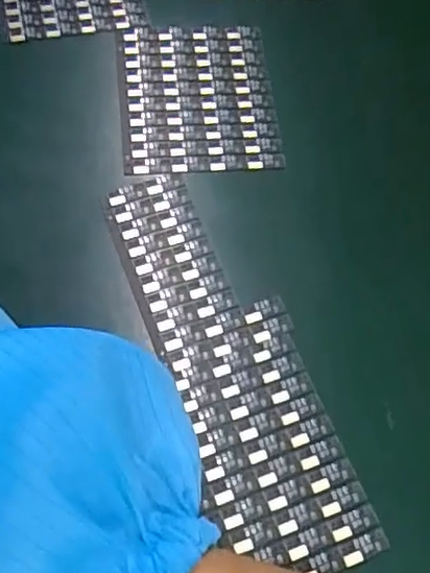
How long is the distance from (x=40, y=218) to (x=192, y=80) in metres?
0.119

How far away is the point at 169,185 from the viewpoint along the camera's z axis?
1.103 ft

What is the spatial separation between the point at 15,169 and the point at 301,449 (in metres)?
0.195

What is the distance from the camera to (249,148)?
350 millimetres

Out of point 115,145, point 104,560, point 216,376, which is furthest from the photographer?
point 115,145

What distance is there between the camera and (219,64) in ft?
1.221

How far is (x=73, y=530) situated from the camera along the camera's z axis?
0.180m

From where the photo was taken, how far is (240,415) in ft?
0.948

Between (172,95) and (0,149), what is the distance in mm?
97

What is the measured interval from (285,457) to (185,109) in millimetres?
191

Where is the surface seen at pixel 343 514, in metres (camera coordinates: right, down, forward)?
(0.054, 0.095, 0.276)

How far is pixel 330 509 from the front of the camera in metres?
0.276

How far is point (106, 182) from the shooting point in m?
0.331

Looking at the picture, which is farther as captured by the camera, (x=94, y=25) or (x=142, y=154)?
(x=94, y=25)

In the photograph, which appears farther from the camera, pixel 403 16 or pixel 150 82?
pixel 403 16

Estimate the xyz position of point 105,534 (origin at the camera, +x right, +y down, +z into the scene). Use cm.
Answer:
(-3.1, 7.0, 18.6)

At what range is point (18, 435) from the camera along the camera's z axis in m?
0.185

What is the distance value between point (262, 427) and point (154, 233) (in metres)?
0.107

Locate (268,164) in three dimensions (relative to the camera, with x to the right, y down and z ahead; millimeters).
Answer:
(28, -65, 348)

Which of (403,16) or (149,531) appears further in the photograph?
(403,16)

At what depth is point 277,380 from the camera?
297 millimetres

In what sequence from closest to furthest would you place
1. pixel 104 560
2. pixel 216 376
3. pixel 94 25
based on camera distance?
pixel 104 560
pixel 216 376
pixel 94 25

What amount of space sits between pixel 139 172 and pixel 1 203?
7.1 cm
